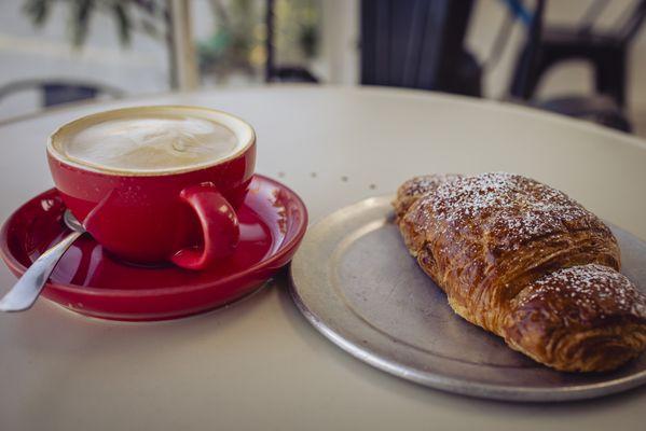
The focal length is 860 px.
The actual length of the cup rim @ column 205, row 111 is close to 11cm.
From the viewpoint of this photo, the red coffee cup is 39cm away.
The cup handle @ column 210, row 227 has a depth from the camera of 38cm.
In the real world, the longest dimension of the cappuccino is about 9cm.
The width across the red coffee cup works out to 8cm.
From the look of it, the cup rim @ column 205, row 111 is 46cm from the camera.
